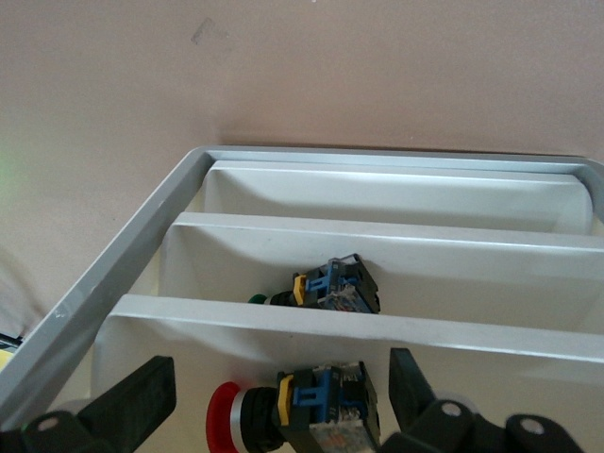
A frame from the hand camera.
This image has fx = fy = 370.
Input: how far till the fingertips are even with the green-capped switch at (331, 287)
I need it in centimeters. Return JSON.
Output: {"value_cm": 4.3}
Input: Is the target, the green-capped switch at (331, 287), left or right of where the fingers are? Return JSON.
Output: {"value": "right"}
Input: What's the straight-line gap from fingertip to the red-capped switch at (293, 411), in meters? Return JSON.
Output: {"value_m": 0.018}
